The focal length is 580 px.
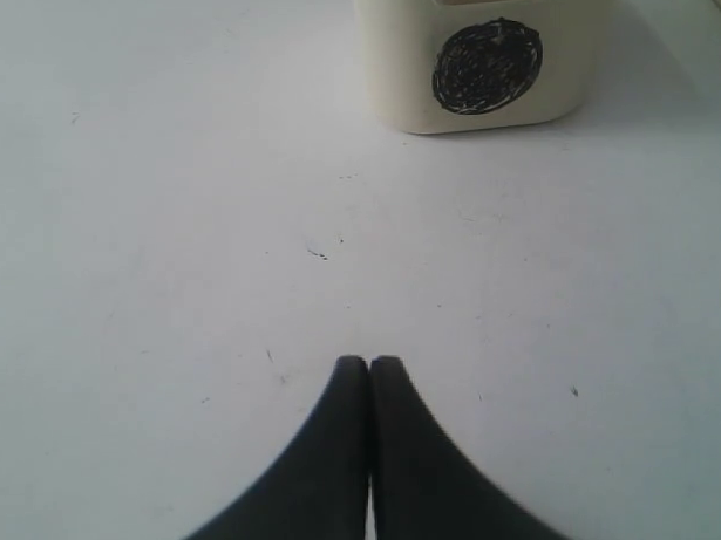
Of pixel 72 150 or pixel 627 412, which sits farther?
pixel 72 150

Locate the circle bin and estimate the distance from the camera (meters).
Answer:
(492, 61), 0.344 meters

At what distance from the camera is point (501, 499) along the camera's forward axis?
0.233 ft

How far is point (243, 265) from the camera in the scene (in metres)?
0.32

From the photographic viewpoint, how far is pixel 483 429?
0.795 ft

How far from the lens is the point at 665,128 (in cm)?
38.5

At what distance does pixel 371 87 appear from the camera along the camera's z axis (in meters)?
0.40

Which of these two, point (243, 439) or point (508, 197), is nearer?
point (243, 439)

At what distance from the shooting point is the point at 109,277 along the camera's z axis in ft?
1.05

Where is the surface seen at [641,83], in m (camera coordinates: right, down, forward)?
(0.209, -0.139, 0.427)

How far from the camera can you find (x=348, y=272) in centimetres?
31.1

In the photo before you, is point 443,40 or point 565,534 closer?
point 565,534

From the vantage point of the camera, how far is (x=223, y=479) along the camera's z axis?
235 mm

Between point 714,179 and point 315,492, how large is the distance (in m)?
0.36

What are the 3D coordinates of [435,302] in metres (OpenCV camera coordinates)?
(0.038, 0.016, 0.292)

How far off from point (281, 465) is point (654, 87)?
443mm

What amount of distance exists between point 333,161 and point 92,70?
265 millimetres

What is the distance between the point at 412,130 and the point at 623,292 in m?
0.18
